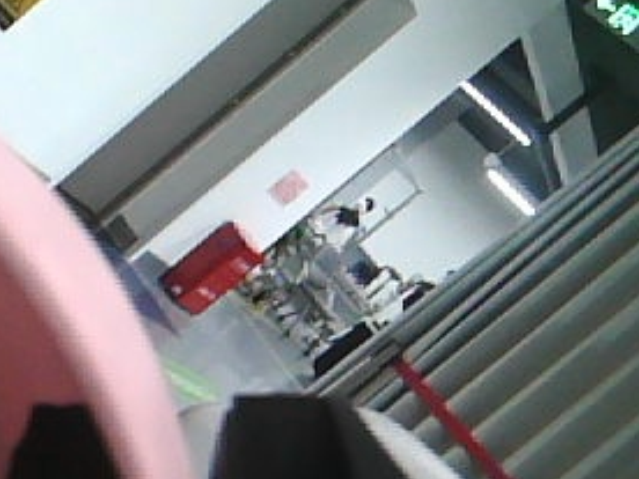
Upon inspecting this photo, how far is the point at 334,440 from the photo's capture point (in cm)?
10.8

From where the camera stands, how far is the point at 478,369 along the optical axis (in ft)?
12.629

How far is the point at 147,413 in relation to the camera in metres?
0.095

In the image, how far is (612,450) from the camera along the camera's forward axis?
11.819 feet

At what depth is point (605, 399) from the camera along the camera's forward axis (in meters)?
3.676

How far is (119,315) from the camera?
0.101 metres

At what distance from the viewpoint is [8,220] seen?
0.092 m
